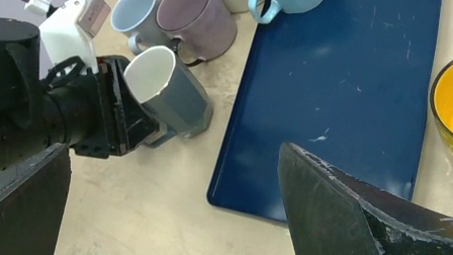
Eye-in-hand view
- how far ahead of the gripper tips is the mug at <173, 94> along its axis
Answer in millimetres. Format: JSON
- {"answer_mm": 217}
